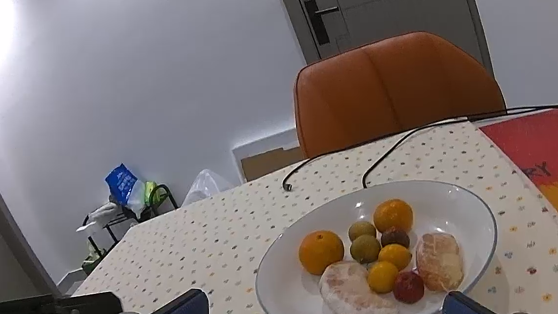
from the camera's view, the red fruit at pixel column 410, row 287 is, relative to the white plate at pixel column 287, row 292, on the right.
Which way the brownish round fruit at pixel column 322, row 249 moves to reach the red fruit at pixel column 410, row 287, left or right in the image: right.
